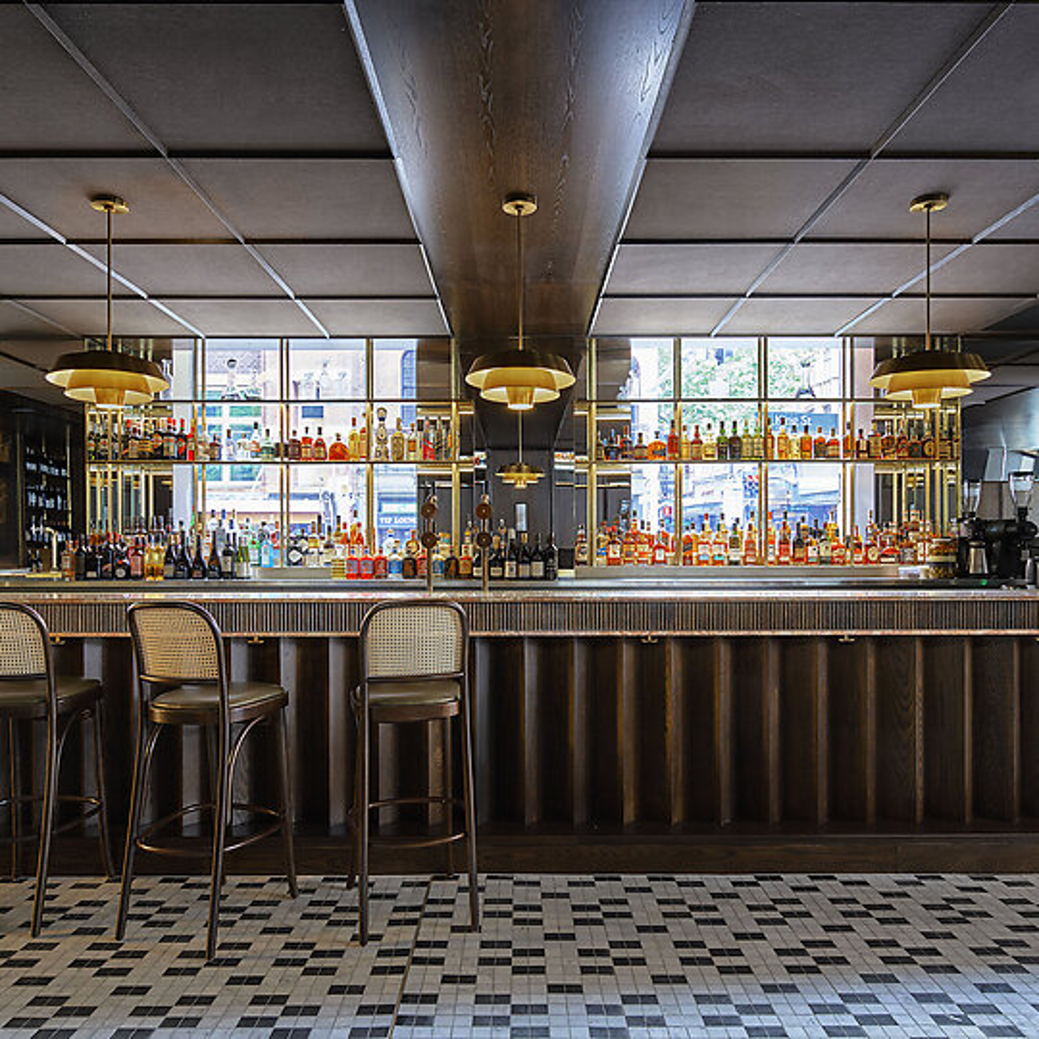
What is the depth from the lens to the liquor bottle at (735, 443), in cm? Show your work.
Edge pixels: (734, 421), (736, 460)
Real size across the line of sight ≈ 28.6 cm
Apparent size = √((736 - 734)² + (460 - 421)²) = 39 px
Focal length ≈ 950 px
Distance = focal length × real size / apparent size = 950 × 28.6 / 39 = 696.7 cm
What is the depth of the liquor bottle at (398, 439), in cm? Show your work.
Edge pixels: (397, 417), (397, 461)
Real size across the line of sight ≈ 32.9 cm
Apparent size = 461 - 417 = 44 px
Distance = focal length × real size / apparent size = 950 × 32.9 / 44 = 710.3 cm
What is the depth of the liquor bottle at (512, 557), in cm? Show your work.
Edge pixels: (510, 528), (511, 579)
Real size across the line of sight ≈ 36.3 cm
Apparent size = √((511 - 510)² + (579 - 528)²) = 51 px
Distance = focal length × real size / apparent size = 950 × 36.3 / 51 = 676.2 cm
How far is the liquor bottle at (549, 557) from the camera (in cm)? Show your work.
Edge pixels: (549, 533), (551, 581)
Real size across the line of sight ≈ 34.2 cm
Apparent size = √((551 - 549)² + (581 - 533)²) = 48 px
Distance = focal length × real size / apparent size = 950 × 34.2 / 48 = 676.9 cm
